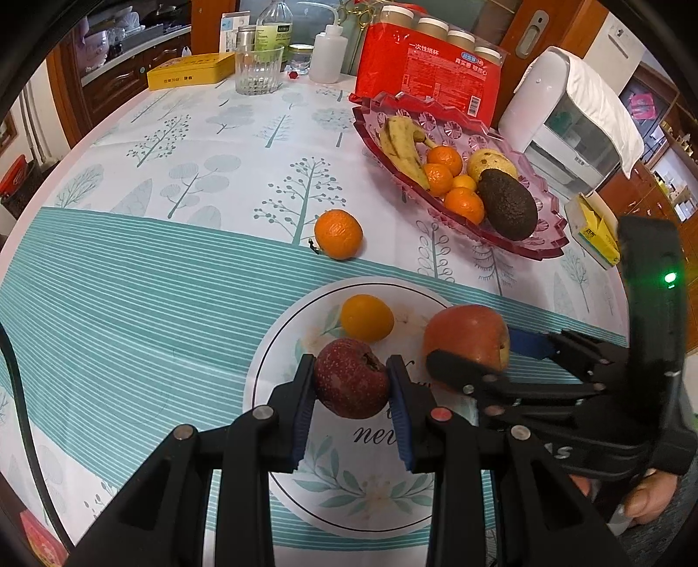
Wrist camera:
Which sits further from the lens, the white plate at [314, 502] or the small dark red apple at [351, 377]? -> white plate
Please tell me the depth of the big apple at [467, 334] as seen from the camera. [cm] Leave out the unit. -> 15.5
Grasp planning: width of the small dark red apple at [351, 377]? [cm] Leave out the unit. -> 3.0
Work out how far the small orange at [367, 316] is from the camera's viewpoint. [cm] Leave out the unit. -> 17.6
